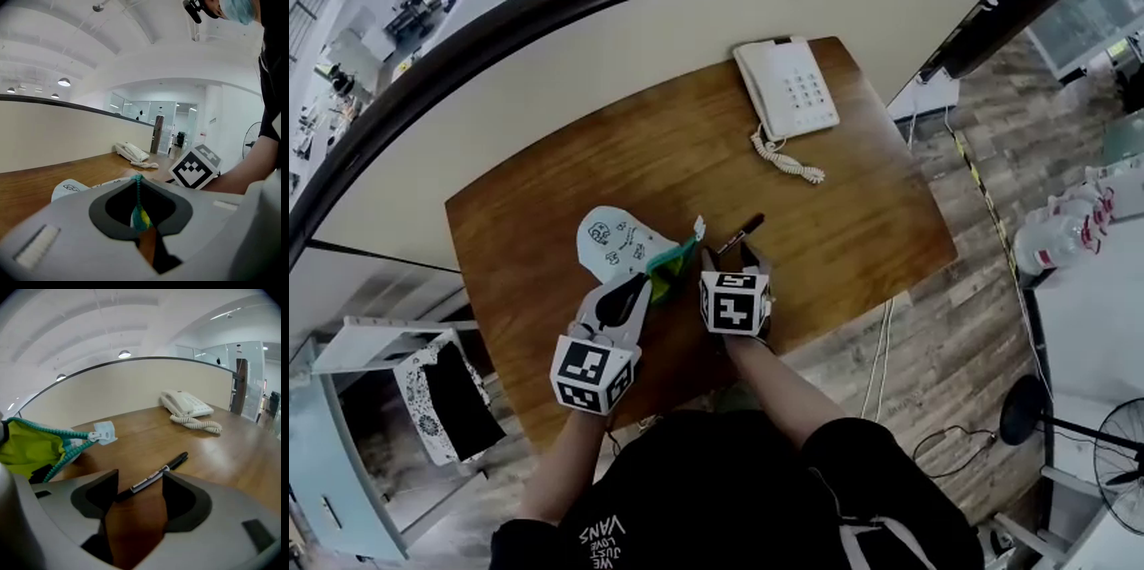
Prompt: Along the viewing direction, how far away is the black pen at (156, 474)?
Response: Roughly 114 mm.

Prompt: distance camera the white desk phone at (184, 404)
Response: 258 mm from the camera.

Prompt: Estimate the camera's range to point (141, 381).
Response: Point (141, 381) sits about 377 mm away.

